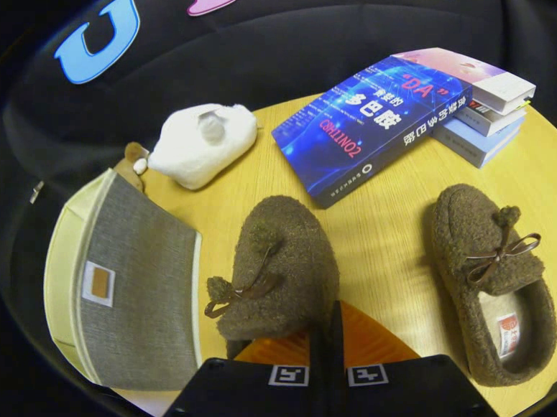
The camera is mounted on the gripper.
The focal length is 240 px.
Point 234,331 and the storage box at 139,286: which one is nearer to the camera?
Point 234,331
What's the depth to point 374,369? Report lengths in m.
Roughly 0.058 m
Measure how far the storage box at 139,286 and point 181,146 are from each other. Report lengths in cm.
Roughly 23.2 cm
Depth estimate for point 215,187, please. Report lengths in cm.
Roughly 39.2 cm
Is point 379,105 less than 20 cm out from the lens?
No
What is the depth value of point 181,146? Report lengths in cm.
Roughly 32.8 cm
